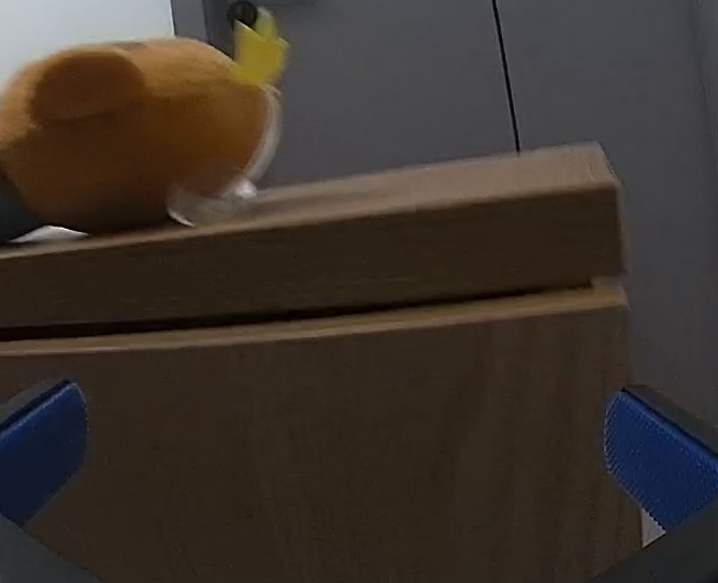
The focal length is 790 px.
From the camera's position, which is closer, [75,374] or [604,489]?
[604,489]

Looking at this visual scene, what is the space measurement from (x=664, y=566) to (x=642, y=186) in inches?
49.56

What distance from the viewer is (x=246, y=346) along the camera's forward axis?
0.700ft

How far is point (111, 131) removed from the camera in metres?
0.257

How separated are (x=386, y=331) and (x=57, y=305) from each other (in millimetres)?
111

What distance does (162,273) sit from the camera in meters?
0.232

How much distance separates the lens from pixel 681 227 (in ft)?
4.064

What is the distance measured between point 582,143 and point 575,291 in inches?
43.73

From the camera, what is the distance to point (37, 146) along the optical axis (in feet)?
0.863

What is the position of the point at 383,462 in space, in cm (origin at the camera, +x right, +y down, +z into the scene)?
(0.6, 4.5, 21.0)

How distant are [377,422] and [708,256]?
1181 millimetres

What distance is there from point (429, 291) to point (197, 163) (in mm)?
111

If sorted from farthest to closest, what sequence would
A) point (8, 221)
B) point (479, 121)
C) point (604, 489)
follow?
point (479, 121) → point (8, 221) → point (604, 489)

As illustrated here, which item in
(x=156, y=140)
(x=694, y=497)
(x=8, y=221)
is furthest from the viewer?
(x=8, y=221)

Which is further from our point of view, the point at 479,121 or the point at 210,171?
the point at 479,121

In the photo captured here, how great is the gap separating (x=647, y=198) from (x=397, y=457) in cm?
114.3

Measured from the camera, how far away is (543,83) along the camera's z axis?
48.62 inches

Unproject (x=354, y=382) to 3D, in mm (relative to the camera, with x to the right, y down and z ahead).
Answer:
(-1, 24, 207)

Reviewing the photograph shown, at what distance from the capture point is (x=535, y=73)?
123.4 centimetres

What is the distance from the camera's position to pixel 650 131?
1.216m

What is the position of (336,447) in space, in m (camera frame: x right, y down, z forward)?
(-0.006, 0.042, 0.213)

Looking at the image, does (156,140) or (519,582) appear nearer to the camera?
(519,582)

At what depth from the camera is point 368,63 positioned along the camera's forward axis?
128.1 cm
